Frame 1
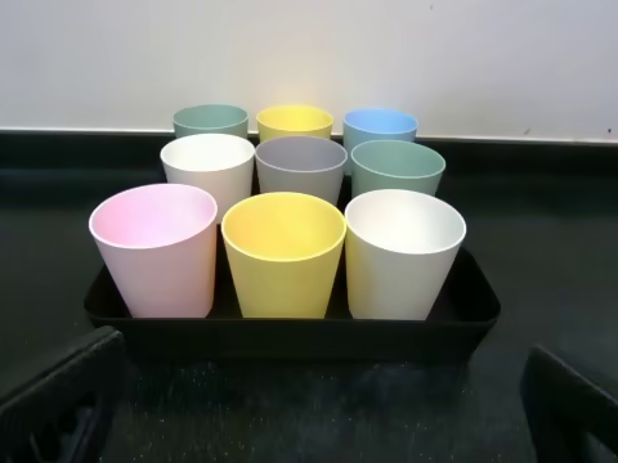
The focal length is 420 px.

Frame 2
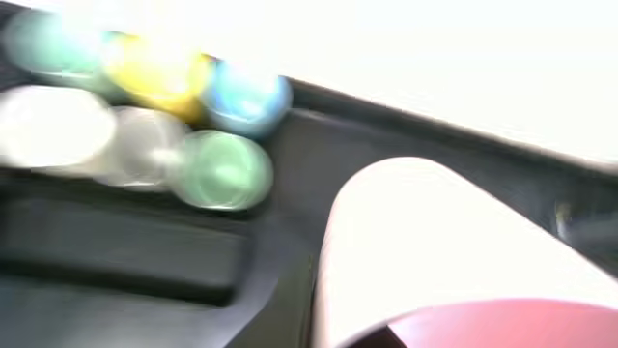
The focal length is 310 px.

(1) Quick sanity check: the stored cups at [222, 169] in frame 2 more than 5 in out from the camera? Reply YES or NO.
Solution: YES.
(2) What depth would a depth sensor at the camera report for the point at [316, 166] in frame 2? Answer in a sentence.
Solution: The distance between the lens and the point at [316, 166] in frame 2 is 17.3 in.
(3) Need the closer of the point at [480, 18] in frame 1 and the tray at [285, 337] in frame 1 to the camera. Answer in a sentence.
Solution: Between the point at [480, 18] in frame 1 and the tray at [285, 337] in frame 1, the lens is nearest to the tray at [285, 337] in frame 1.
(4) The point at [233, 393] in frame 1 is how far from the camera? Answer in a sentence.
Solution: The distance from the camera to the point at [233, 393] in frame 1 comes out to 9.9 in.
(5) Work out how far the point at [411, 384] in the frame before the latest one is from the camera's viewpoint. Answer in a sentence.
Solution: Along the camera's viewing axis, the point at [411, 384] in the frame before the latest one is 10.4 in out.
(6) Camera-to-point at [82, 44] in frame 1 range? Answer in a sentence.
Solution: The scene depth at the point at [82, 44] in frame 1 is 17.7 in.
